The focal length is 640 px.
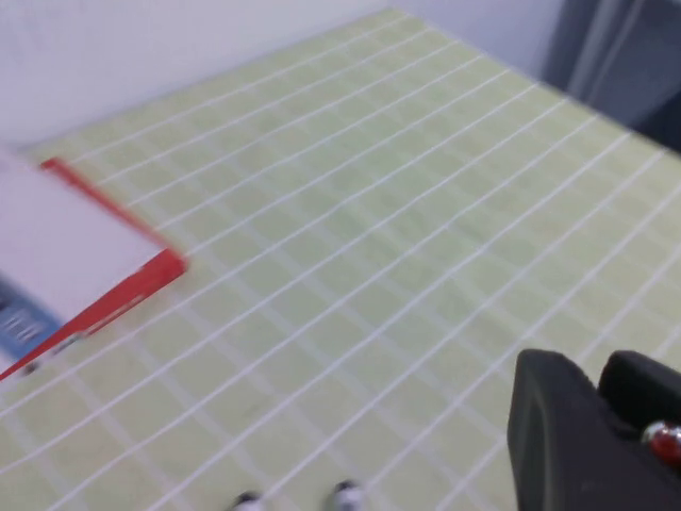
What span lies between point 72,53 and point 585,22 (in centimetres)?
102.8

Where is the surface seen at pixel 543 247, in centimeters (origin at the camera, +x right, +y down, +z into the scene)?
(18.5, -1.5, 57.1)

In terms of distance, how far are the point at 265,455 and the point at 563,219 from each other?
1.153ft

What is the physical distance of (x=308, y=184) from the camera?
1.966 feet

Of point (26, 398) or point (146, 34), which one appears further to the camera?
point (146, 34)

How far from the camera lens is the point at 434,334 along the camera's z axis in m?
0.499

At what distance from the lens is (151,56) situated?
645mm

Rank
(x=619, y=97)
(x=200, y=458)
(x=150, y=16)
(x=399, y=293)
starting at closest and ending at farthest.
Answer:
(x=200, y=458), (x=399, y=293), (x=150, y=16), (x=619, y=97)

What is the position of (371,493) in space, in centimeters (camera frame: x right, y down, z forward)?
(2.4, 14.6, 41.3)

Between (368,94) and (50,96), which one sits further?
(368,94)

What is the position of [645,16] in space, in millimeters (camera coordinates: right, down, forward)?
(619, -493, 1290)

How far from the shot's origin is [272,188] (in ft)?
1.938

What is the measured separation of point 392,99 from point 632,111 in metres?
1.066

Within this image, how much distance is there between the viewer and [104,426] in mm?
428

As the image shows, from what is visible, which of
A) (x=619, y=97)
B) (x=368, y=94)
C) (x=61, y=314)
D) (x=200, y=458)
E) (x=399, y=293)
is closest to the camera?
(x=200, y=458)

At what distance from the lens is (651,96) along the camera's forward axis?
1531 mm

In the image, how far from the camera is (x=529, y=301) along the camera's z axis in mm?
529

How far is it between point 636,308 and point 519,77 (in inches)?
13.02

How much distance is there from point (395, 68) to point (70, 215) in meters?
0.398

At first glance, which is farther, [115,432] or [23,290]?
[23,290]

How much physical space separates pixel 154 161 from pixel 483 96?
0.363 m

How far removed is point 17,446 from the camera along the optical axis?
1.364 feet

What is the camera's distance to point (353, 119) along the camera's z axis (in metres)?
0.669
